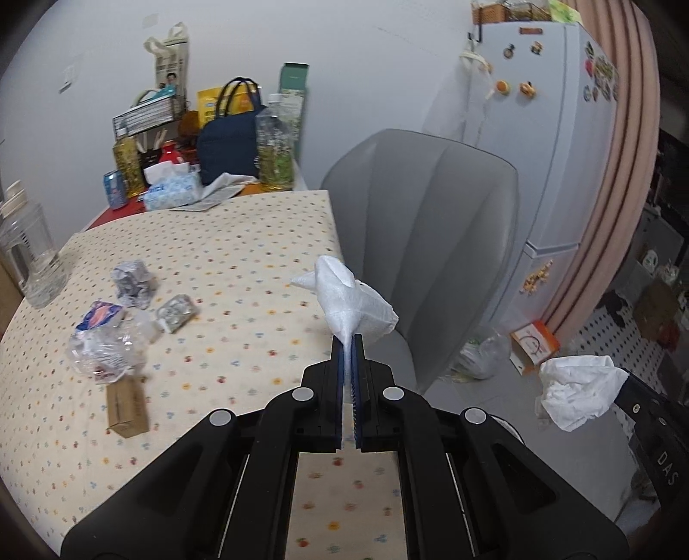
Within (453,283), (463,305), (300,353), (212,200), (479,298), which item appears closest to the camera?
(300,353)

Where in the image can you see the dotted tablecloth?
(241, 259)

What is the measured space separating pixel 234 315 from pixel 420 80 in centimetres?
109.3

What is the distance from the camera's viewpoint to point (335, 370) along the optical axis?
0.09 meters

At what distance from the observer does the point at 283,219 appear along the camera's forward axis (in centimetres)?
46.3

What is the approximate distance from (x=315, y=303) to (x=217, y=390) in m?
0.14

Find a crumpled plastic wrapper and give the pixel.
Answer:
(103, 345)

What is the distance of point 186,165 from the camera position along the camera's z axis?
19.35 inches

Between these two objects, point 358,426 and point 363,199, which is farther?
point 363,199

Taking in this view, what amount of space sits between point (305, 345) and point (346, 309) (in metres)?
0.15

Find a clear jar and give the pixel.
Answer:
[32, 254]

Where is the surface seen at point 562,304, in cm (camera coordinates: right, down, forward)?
(110.5, 14.3, 100.1)

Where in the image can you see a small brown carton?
[127, 407]

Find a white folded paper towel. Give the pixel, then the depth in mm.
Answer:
(351, 297), 121 mm

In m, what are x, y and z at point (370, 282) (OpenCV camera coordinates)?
(0.070, 0.017, 0.687)

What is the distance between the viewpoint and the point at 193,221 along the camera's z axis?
17.94 inches

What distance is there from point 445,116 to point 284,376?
111.8 cm

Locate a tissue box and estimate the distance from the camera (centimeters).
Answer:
[170, 190], 48.2 centimeters

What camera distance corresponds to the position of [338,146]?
0.96m

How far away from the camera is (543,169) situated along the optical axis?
0.64 meters

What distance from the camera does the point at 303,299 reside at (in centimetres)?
30.4

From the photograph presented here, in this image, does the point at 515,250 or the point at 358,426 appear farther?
the point at 515,250

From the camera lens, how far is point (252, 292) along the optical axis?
0.31 meters
